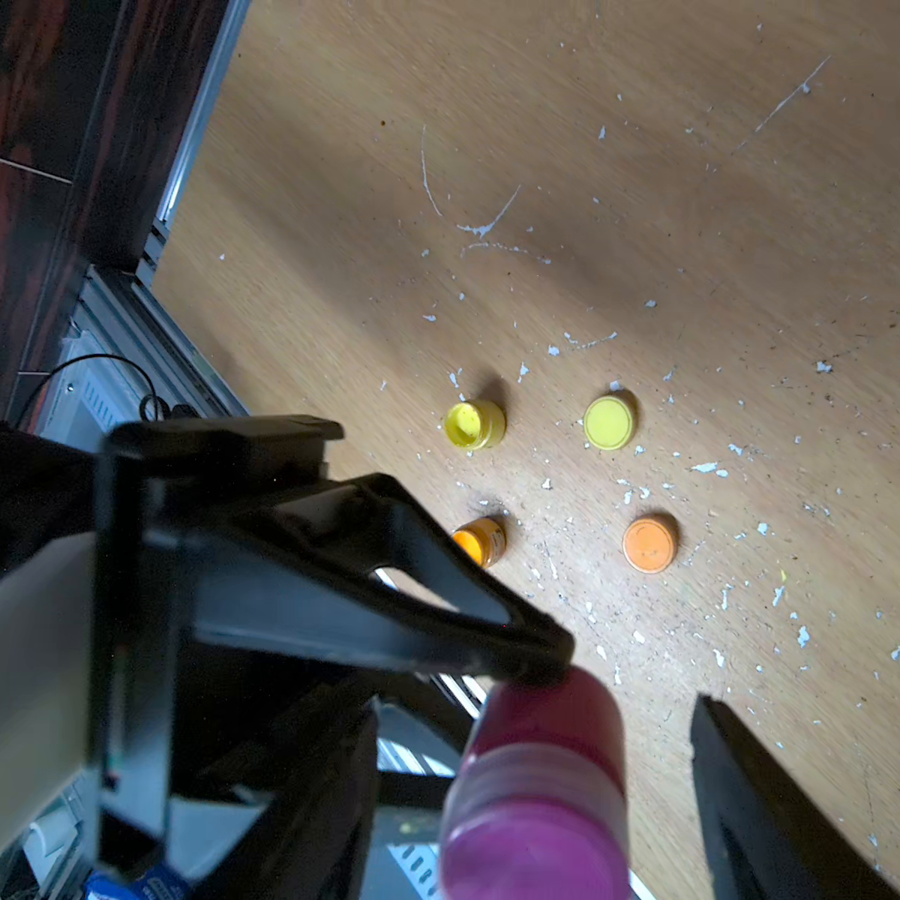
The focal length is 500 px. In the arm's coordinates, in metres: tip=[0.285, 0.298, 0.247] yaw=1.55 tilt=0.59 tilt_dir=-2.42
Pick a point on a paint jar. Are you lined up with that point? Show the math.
Paint jar: pixel (536, 808)
Spot straight below the gripper: (525, 732)
Error right in the image ~ 0.007 m
Error up in the image ~ -0.004 m
Image right, in the arm's axes = (cos(yaw), sin(yaw)) = (cos(1.55), sin(1.55)) = (0.021, 1.000)
Image up, in the arm's axes = (-sin(yaw), cos(yaw)) = (-1.000, 0.021)
Move = error right * image right + error up * image up = 0.007 * (0.021, 1.000) + (-0.004) * (-1.000, 0.021) = (0.004, 0.007) m
New position = tip + move = (0.285, 0.298) + (0.004, 0.007) = (0.289, 0.305) m
Length of the move = sqrt(0.004**2 + 0.007**2) = 0.008 m
Lined up (within 0.02 m)? 0.008 < 0.02, so yes
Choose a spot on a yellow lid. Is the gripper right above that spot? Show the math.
Yellow lid: pixel (611, 414)
Spot straight below the gripper: (525, 732)
Error right in the image ~ -0.044 m (as if seen from straight overhead; perspective puts the point's pixel right of the landing spot)
Error up in the image ~ 0.060 m
Image right, in the arm's axes = (cos(yaw), sin(yaw)) = (cos(1.55), sin(1.55)) = (0.021, 1.000)
Image up, in the arm's axes = (-sin(yaw), cos(yaw)) = (-1.000, 0.021)
Move = error right * image right + error up * image up = -0.044 * (0.021, 1.000) + 0.060 * (-1.000, 0.021) = (-0.061, -0.043) m
New position = tip + move = (0.285, 0.298) + (-0.061, -0.043) = (0.224, 0.255) m
Length of the move = sqrt((-0.061)**2 + (-0.043)**2) = 0.075 m
Lined up (within 0.02 m)? 0.075 >= 0.02, so no
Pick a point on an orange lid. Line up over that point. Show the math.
Orange lid: pixel (651, 545)
Spot straight below the gripper: (525, 732)
Error right in the image ~ -0.019 m (as if seen from straight overhead; perspective puts the point's pixel right of the landing spot)
Error up in the image ~ -0.015 m (as if seen from straight overhead; perspective puts the point's pixel above the landing spot)
Image right, in the arm's axes = (cos(yaw), sin(yaw)) = (cos(1.55), sin(1.55)) = (0.021, 1.000)
Image up, in the arm's axes = (-sin(yaw), cos(yaw)) = (-1.000, 0.021)
Move = error right * image right + error up * image up = -0.019 * (0.021, 1.000) + (-0.015) * (-1.000, 0.021) = (0.015, -0.019) m
New position = tip + move = (0.285, 0.298) + (0.015, -0.019) = (0.300, 0.279) m
Length of the move = sqrt(0.015**2 + (-0.019)**2) = 0.024 m
Lined up before the move (within 0.02 m)? 0.024 >= 0.02, so no
